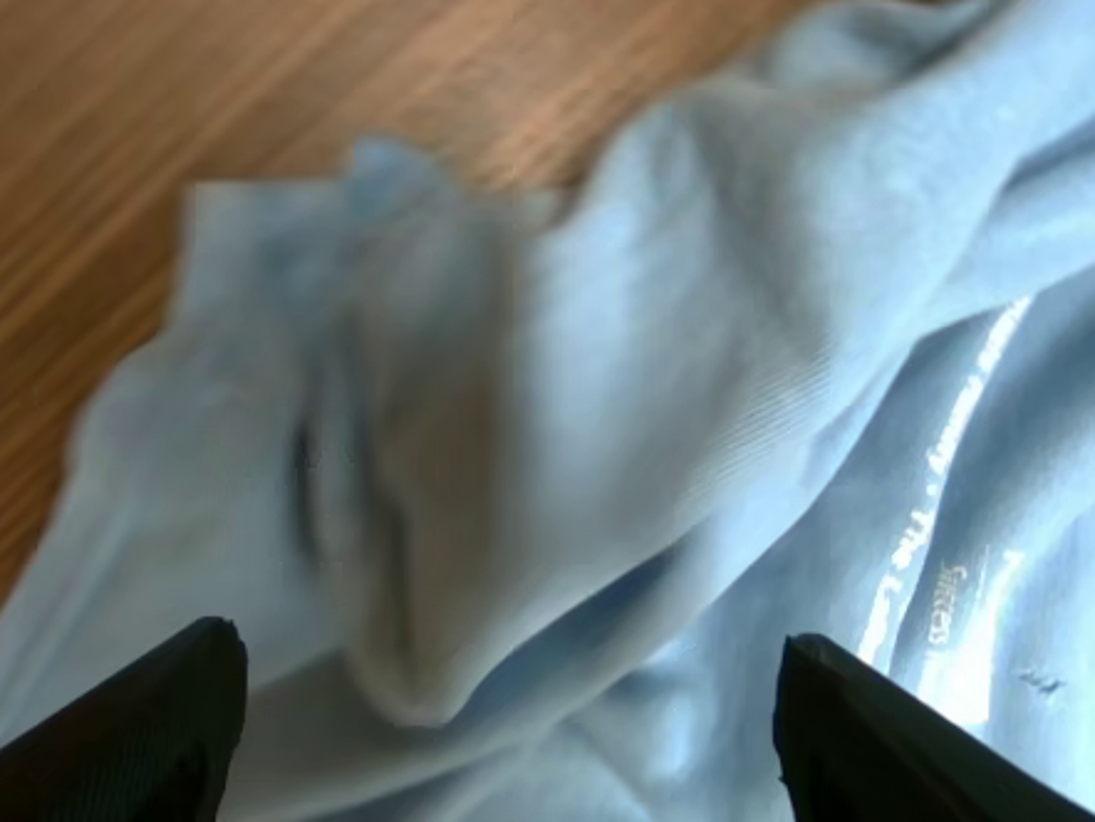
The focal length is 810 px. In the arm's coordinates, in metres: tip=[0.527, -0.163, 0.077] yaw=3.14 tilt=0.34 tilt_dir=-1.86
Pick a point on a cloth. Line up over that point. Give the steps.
Cloth: at (521, 439)
Where the gripper would land: (474, 499)
Gap right in the picture ≈ 0.009 m
Gap up in the picture ≈ 0.012 m
Picture right, in the arm's axes = (cos(yaw), sin(yaw)) = (cos(3.14), sin(3.14)) = (-1.000, 0.002)
Picture up, in the arm's axes = (-sin(yaw), cos(yaw)) = (-0.002, -1.000)
Move = gap right · picture right + gap up · picture up = 0.009 · (-1.000, 0.002) + 0.012 · (-0.002, -1.000) = (-0.009, -0.012) m
Goal = tip + move = (0.527, -0.163) + (-0.009, -0.012) = (0.518, -0.175) m
Distance to move = √((-0.009)² + (-0.012)²) = 0.015 m
Lined up to begin with (within 0.02 m)? 0.015 < 0.02, so yes
